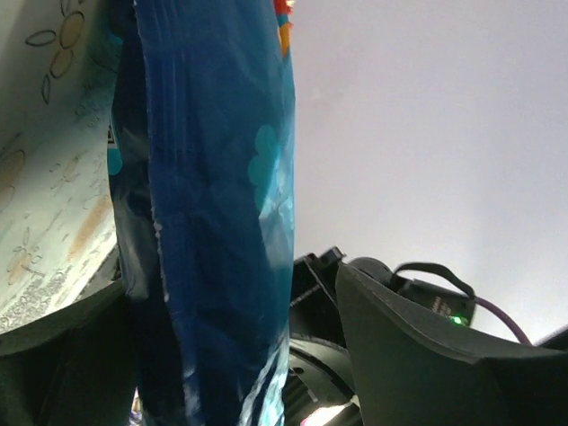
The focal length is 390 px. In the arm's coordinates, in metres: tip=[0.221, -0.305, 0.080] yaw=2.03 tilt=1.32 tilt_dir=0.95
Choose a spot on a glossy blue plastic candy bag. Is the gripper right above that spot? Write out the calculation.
Glossy blue plastic candy bag: pixel (201, 184)
Where the gripper would land: (69, 178)
Offset right in the picture ~ 0.035 m
Offset up in the picture ~ 0.053 m
Picture right, in the arm's axes = (cos(yaw), sin(yaw)) = (cos(2.03), sin(2.03)) = (-0.443, 0.896)
Picture up, in the arm's axes = (-sin(yaw), cos(yaw)) = (-0.896, -0.443)
Move = offset right * picture right + offset up * picture up = 0.035 * (-0.443, 0.896) + 0.053 * (-0.896, -0.443) = (-0.063, 0.008) m
Goal = tip + move = (0.221, -0.305) + (-0.063, 0.008) = (0.158, -0.297) m
Length of the move = sqrt((-0.063)**2 + 0.008**2) = 0.064 m
Lined up (within 0.02 m)? 0.064 >= 0.02, so no
